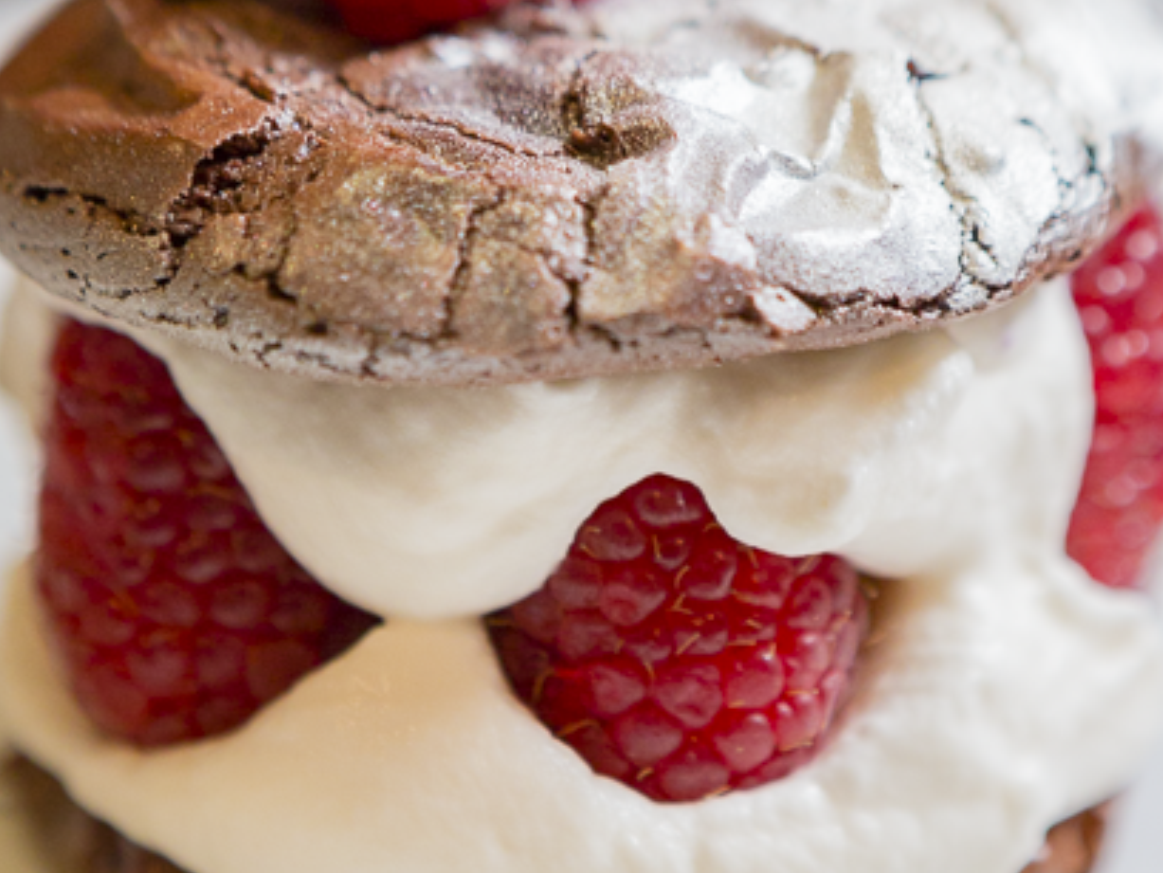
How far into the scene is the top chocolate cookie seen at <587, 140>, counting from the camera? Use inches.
approx. 6.3 inches

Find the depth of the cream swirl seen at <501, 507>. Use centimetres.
approx. 16.0 centimetres

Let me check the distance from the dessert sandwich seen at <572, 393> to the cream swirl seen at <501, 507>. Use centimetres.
approx. 0.6 centimetres

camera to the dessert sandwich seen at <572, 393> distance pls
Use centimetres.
approx. 15.9 centimetres

